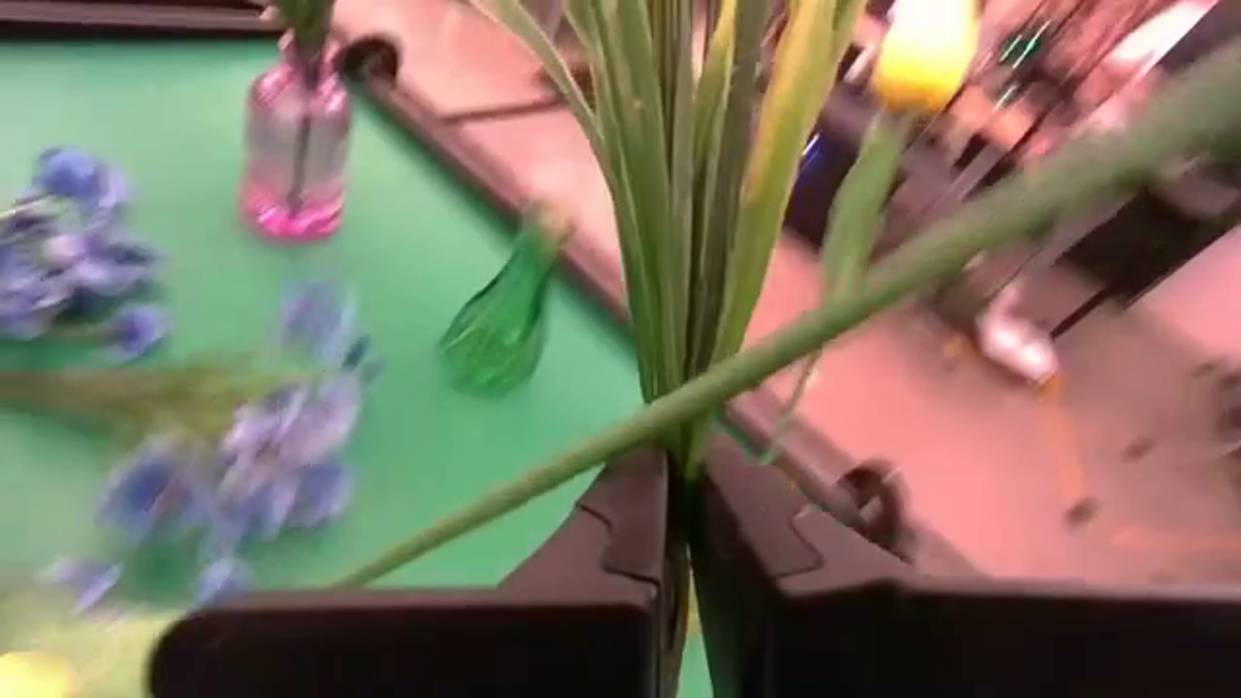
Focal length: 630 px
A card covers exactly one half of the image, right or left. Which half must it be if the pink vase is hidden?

left

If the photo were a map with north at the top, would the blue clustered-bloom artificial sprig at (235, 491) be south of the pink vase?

yes

